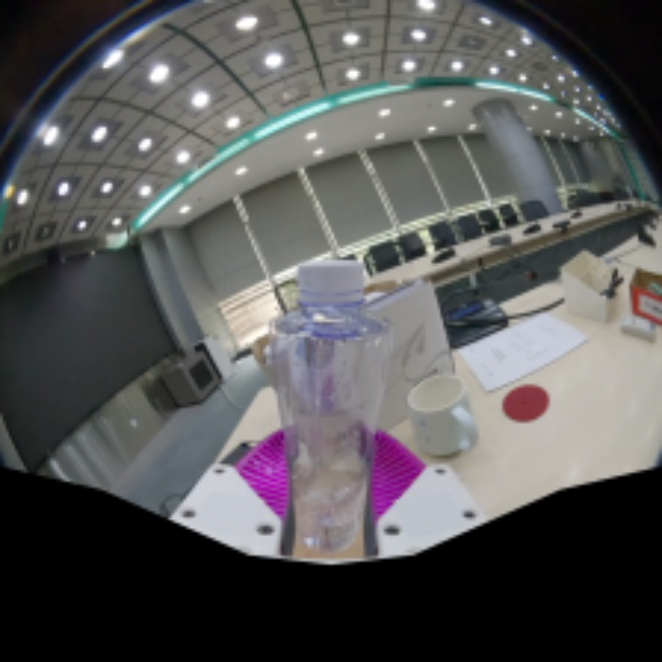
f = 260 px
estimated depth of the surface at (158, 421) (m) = 3.06
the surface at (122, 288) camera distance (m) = 2.99
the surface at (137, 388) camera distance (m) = 2.91
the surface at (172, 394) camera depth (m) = 3.48
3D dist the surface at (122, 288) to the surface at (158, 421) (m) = 2.14
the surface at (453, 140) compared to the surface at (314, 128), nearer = surface at (314, 128)
